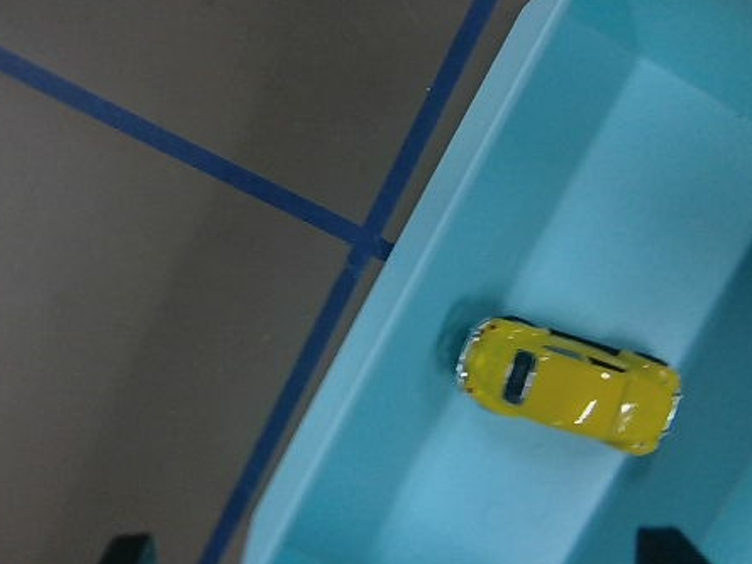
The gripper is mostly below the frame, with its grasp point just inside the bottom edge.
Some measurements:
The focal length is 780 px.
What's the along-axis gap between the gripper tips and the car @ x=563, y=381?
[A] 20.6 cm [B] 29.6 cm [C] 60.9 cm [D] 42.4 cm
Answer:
[A] 20.6 cm
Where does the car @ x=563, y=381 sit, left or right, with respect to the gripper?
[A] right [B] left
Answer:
[A] right
